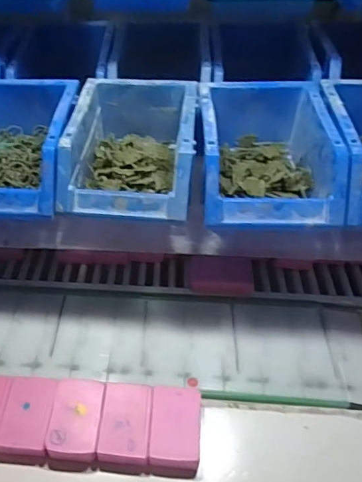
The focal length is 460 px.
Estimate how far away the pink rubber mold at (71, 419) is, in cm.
42.0
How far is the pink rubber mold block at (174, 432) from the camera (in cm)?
41.3
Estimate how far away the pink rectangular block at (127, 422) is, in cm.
41.8
